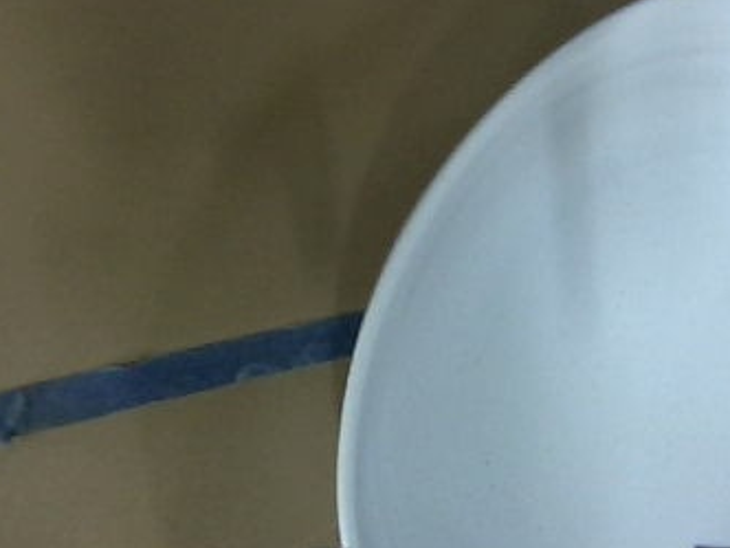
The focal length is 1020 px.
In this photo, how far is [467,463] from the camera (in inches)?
9.46

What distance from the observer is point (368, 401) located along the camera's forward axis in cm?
21.4

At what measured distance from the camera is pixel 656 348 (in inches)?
10.11

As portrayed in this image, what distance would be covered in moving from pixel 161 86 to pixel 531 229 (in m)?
0.087

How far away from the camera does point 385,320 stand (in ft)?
0.681

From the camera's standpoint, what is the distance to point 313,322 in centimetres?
22.1

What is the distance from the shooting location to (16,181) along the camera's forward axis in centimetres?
19.2

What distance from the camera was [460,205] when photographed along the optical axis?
216mm

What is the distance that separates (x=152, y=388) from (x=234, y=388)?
1.7 centimetres

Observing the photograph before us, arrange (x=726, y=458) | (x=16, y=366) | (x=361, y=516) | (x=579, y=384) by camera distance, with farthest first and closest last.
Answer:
(x=726, y=458) > (x=579, y=384) > (x=361, y=516) > (x=16, y=366)

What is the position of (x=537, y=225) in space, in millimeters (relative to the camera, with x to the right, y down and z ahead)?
(39, -11, 230)

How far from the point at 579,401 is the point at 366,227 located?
0.245 feet

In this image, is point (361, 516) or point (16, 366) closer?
point (16, 366)

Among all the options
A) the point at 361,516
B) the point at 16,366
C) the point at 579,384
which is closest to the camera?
the point at 16,366

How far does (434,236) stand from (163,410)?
66mm

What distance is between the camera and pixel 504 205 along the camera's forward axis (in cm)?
22.3

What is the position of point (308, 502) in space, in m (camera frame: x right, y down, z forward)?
(-0.012, 0.052, 0.233)

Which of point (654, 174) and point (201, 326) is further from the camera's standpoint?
point (654, 174)

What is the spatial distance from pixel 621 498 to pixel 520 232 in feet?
0.277

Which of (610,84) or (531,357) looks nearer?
(610,84)

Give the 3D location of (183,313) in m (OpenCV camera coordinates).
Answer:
(-0.037, 0.008, 0.210)

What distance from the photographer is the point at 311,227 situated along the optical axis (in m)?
0.215

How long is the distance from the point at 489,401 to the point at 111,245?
9.3 centimetres
